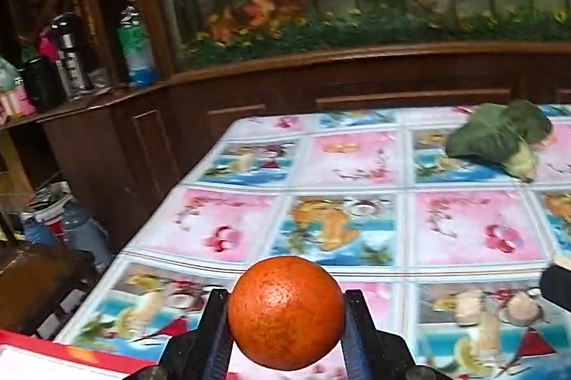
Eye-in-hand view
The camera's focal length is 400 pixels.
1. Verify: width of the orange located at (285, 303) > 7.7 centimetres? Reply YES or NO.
NO
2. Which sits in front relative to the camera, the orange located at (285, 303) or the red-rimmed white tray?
The orange
